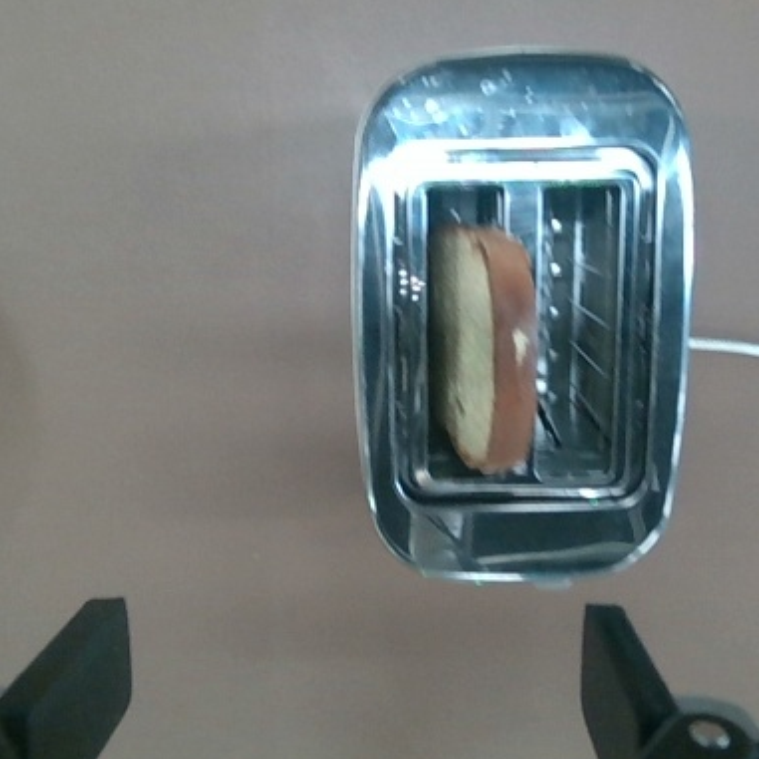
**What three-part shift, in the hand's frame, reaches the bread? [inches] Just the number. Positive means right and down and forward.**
1.6, -2.2, 6.2

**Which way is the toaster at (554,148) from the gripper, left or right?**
right

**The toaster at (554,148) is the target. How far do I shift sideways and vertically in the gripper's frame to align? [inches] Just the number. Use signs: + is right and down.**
2.9, -4.9

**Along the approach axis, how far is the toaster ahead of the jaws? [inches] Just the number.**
7.5

